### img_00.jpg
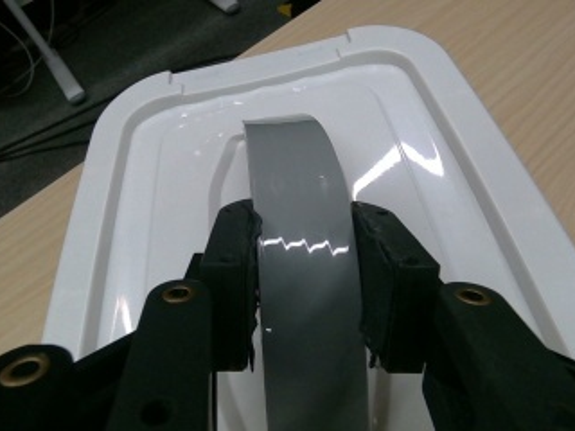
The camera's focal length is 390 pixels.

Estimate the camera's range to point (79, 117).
1.43 m

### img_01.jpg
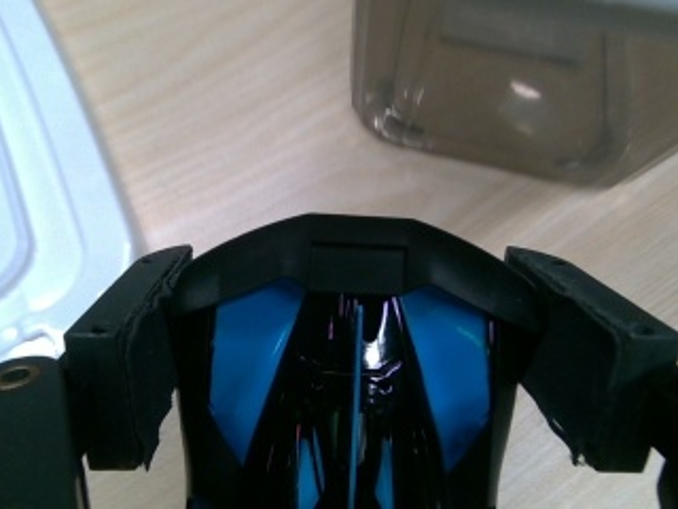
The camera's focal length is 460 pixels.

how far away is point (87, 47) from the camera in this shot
0.21 m

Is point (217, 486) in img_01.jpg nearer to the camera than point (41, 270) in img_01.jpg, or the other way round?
Point (217, 486) in img_01.jpg

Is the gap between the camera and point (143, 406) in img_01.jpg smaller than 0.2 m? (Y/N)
Y

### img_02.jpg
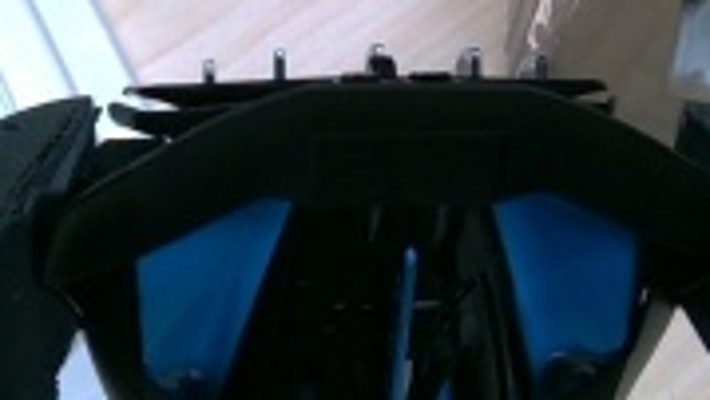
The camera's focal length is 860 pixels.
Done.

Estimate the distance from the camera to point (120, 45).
0.27 m

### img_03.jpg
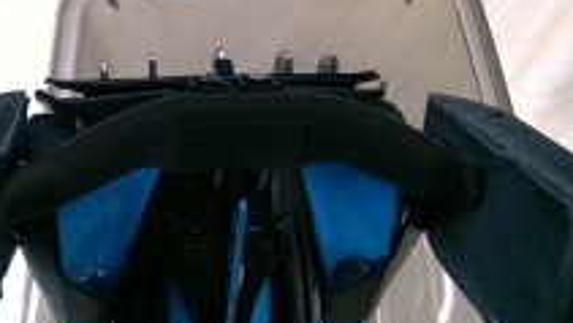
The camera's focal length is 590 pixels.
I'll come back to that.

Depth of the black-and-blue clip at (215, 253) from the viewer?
0.09 m

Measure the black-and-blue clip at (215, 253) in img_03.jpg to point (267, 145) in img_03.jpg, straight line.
0.02 m

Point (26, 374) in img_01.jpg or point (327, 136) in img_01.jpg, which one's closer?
Point (26, 374) in img_01.jpg

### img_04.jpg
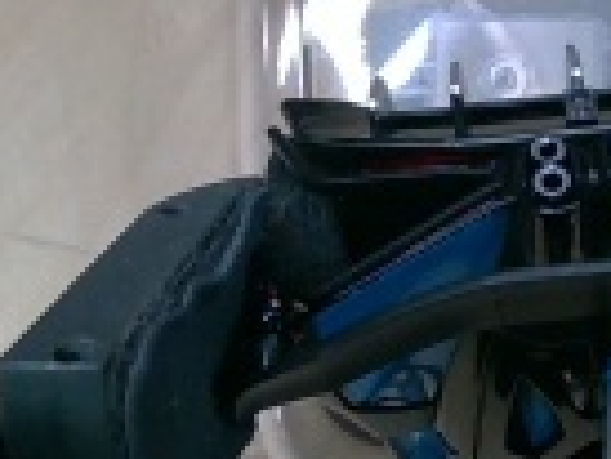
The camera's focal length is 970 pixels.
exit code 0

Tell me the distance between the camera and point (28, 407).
0.07 m

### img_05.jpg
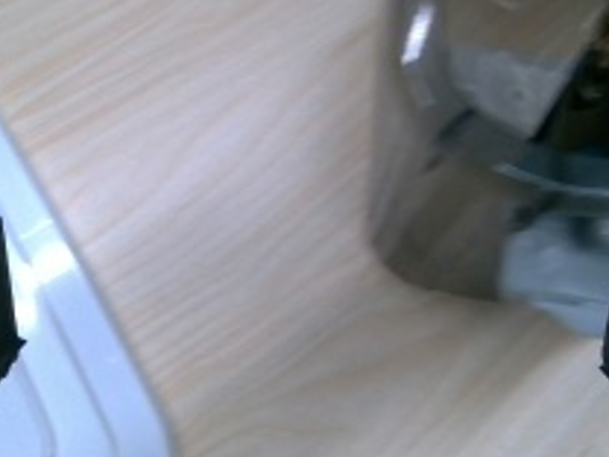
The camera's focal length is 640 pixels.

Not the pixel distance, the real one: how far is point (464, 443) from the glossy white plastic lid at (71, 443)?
0.14 m

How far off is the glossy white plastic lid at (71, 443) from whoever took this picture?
0.22 m

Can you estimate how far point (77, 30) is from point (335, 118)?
0.13 m

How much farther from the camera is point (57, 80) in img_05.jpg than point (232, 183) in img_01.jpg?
0.09 m

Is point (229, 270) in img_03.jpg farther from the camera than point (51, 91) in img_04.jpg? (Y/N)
N

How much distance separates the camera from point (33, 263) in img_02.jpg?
0.08 m

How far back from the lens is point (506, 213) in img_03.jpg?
0.09 m

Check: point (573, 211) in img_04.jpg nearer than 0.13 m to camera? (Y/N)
Y

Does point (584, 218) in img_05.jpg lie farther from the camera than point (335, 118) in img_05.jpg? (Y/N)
N

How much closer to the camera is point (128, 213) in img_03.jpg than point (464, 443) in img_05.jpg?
0.15 m

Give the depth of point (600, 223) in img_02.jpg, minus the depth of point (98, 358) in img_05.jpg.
-0.15 m

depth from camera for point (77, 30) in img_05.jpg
0.29 m

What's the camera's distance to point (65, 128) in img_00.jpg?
1.41 m

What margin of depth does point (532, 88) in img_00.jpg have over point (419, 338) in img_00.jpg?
0.25 m

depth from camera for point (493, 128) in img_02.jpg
0.08 m

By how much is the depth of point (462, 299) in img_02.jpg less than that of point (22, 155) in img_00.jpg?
1.27 m

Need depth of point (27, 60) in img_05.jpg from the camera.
0.28 m

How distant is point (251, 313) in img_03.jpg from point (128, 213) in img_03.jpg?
0.03 m

